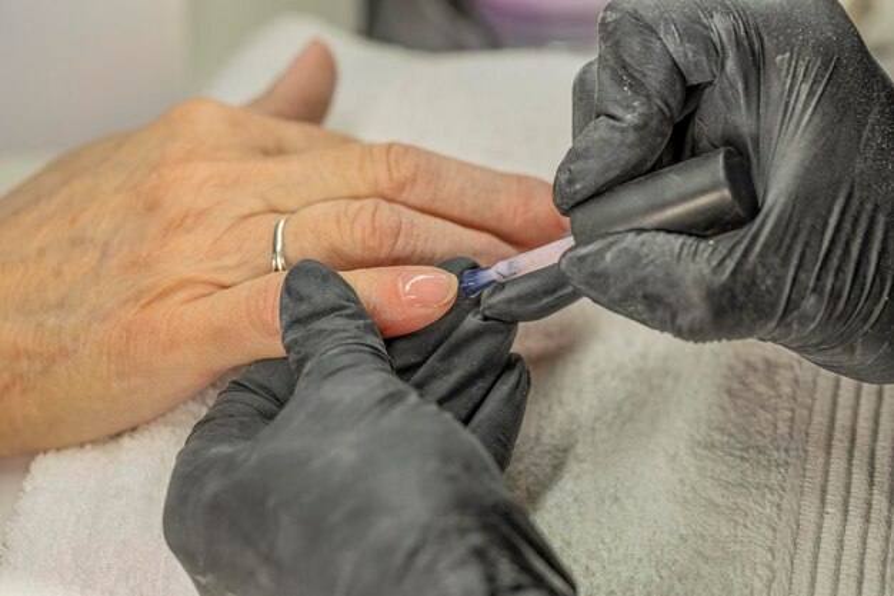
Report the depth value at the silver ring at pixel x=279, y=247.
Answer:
Approximately 43.6 cm.
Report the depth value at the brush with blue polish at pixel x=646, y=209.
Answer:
Approximately 35.3 cm.
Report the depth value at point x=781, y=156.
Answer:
Approximately 35.5 cm.
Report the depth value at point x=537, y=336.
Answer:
Approximately 46.0 cm.
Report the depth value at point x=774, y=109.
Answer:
Approximately 36.0 cm.
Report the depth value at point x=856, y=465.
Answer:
Approximately 41.1 cm.
